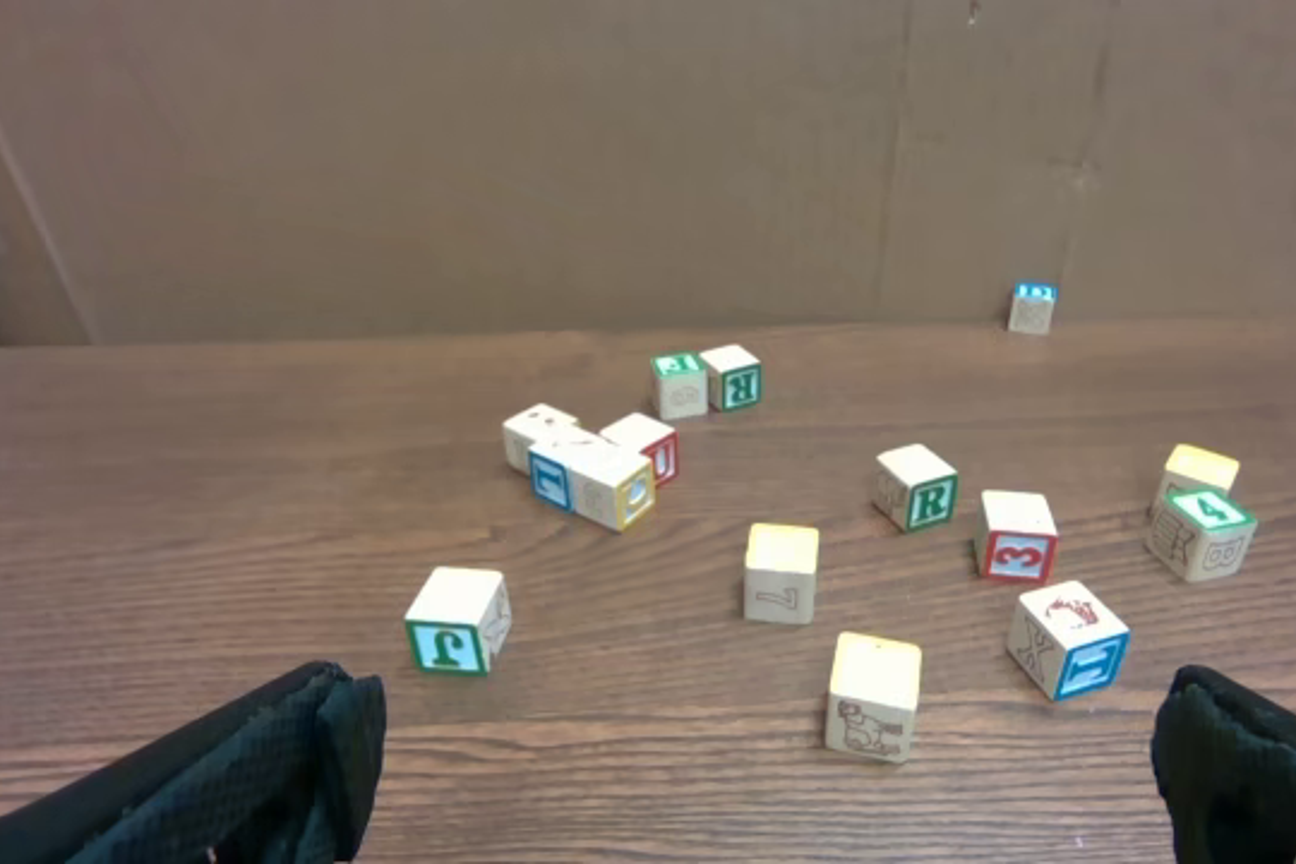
- gripper opening for the wooden cube seen at (462, 610) (mm): 41
- lens-to-red-lettered cube seen at (637, 433) distance (mm): 419
